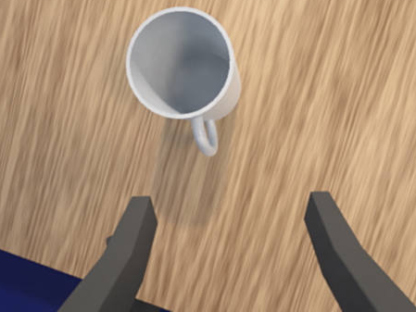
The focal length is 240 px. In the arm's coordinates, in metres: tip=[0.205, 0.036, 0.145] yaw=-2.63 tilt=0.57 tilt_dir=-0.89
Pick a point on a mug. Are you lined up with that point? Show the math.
Mug: pixel (184, 70)
Spot straight below the gripper: (244, 156)
Gap right in the picture ≈ -0.070 m
Gap up in the picture ≈ 0.105 m
Picture right, in the arm's axes = (cos(yaw), sin(yaw)) = (cos(-2.63), sin(-2.63)) = (-0.872, -0.490)
Picture up, in the arm's axes = (-sin(yaw), cos(yaw)) = (0.490, -0.872)
Move = gap right × picture right + gap up × picture up = -0.070 × (-0.872, -0.490) + 0.105 × (0.490, -0.872) = (0.112, -0.057) m
New position = tip + move = (0.205, 0.036) + (0.112, -0.057) = (0.317, -0.021) m
Distance to move = √(0.112² + (-0.057)²) = 0.126 m
Lined up (within 0.02 m)? 0.126 ≥ 0.02, so no
